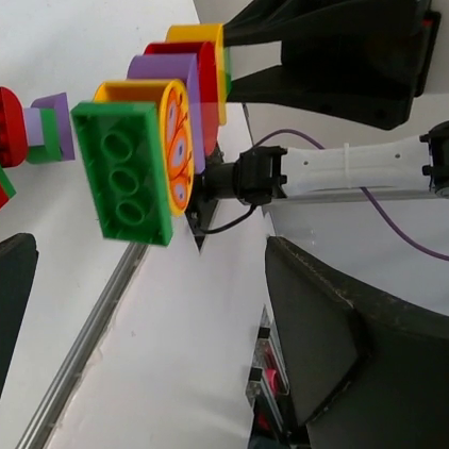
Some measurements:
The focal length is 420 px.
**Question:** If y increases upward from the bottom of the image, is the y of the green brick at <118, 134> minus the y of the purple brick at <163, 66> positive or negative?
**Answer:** negative

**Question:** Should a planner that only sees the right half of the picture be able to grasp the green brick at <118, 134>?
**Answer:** no

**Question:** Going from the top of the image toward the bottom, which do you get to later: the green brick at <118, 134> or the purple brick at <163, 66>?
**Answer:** the green brick

